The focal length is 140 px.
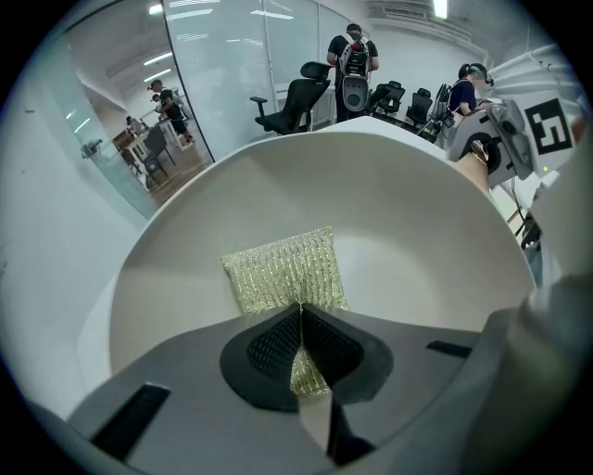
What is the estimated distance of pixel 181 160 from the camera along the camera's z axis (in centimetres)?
193.5

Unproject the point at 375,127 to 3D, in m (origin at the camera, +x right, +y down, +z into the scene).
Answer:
(0.287, -0.404, 0.404)

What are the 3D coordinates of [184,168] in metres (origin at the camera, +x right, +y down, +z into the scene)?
(-1.838, -1.101, 1.773)

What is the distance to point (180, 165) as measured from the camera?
1843 millimetres

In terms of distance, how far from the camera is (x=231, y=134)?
1.492 m

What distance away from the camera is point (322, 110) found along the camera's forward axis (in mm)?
2258

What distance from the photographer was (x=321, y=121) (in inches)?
95.68

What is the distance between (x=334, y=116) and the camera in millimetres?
1911

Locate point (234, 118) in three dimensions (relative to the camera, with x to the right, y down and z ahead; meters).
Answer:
(-0.808, -1.505, 1.381)

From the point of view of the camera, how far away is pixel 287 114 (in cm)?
115.9

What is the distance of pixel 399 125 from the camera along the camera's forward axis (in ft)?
9.026

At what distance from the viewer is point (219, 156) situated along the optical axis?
5.069 feet
